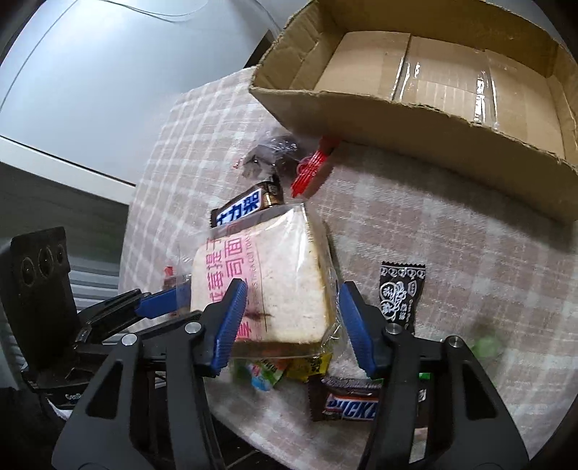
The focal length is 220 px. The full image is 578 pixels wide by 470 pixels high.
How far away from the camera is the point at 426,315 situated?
108mm

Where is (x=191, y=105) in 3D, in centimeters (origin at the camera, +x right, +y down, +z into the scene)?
(-16.7, -21.0, 31.0)

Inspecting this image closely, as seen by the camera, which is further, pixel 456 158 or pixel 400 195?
pixel 400 195

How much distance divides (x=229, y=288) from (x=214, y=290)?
3.2 centimetres

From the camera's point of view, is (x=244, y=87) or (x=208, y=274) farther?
(x=244, y=87)

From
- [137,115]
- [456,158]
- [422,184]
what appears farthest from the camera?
[137,115]

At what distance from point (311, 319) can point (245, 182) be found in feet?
0.46

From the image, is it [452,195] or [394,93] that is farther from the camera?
[394,93]

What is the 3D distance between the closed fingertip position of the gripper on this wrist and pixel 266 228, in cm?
4.0

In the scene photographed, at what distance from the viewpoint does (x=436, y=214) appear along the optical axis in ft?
0.39

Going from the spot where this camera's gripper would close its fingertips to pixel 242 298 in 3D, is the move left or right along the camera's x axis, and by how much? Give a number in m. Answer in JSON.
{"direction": "left", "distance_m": 0.025}

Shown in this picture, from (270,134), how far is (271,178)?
0.06 m

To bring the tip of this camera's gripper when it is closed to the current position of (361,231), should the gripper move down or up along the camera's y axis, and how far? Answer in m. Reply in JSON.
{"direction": "up", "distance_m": 0.035}

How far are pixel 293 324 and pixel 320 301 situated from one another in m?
0.02

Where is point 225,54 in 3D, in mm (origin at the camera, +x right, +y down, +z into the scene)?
(-170, -458, 436)

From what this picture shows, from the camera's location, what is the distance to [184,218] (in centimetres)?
24.0

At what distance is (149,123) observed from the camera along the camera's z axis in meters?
0.35

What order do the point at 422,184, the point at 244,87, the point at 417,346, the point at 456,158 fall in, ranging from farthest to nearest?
the point at 244,87 → the point at 422,184 → the point at 456,158 → the point at 417,346

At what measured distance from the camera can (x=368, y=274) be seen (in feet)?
0.43

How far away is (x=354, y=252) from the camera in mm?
140

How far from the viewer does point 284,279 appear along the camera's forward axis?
11.4 cm

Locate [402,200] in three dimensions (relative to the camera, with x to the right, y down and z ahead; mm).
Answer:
(73, -18, 130)

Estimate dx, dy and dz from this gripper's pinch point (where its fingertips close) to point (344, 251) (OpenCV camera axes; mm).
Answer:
(34, -22, 14)

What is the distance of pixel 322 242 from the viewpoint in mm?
131

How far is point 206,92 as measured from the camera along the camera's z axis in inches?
11.55

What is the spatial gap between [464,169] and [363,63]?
137 mm

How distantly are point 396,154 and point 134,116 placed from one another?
1.496 ft
